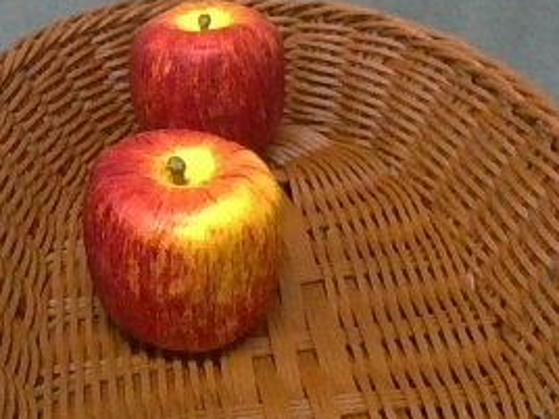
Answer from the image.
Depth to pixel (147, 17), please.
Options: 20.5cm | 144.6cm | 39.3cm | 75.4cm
39.3cm
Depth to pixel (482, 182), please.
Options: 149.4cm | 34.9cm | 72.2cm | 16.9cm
34.9cm
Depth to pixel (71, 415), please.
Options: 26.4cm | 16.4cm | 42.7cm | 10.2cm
26.4cm
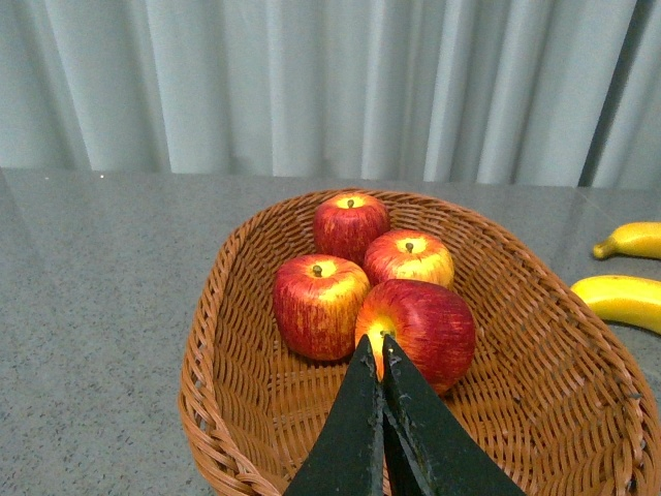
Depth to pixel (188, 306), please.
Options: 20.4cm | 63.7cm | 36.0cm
36.0cm
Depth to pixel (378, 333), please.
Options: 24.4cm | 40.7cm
24.4cm
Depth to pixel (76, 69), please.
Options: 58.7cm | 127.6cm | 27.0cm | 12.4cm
58.7cm
